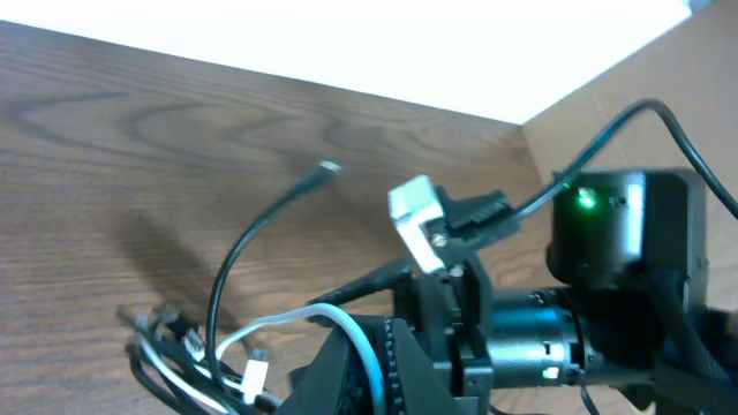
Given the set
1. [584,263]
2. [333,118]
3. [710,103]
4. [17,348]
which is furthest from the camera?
[710,103]

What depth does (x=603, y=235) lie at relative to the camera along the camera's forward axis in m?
0.194

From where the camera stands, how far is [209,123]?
0.440 metres

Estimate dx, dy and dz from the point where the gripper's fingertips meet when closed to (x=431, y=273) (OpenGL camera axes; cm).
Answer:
(3.0, 0.2, -8.9)

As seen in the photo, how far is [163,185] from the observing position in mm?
385

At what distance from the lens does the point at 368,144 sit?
0.581 meters

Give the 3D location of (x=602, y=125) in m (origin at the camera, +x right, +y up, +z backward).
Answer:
(0.469, 0.169, -0.756)

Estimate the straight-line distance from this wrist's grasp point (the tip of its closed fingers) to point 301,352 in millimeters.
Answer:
340

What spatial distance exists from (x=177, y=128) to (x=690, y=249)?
453mm

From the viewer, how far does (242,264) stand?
40.2 cm

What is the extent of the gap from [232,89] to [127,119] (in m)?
0.131

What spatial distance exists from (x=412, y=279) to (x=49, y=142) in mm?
354

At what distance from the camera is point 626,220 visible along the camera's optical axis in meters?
0.189

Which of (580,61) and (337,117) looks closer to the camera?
(337,117)

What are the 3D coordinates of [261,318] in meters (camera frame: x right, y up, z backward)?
(-0.107, -0.107, -0.362)

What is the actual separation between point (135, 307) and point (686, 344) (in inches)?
15.52

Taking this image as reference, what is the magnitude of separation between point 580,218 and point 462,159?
0.527 m

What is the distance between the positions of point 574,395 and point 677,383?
0.571 m

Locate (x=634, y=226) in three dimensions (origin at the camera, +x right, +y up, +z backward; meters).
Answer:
(0.133, -0.009, -0.188)

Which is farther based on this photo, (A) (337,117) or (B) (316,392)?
(A) (337,117)

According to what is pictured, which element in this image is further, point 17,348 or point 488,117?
point 488,117

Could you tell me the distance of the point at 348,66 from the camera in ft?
1.807

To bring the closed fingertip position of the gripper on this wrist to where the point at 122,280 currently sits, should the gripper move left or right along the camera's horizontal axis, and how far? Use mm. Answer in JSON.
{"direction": "left", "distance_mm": 224}

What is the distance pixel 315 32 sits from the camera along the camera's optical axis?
1.556 ft

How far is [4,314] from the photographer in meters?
0.284

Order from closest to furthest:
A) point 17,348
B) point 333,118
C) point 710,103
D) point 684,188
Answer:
point 684,188, point 17,348, point 333,118, point 710,103

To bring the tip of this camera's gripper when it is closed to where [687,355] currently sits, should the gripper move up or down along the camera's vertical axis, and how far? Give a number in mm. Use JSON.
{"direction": "down", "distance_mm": 36}
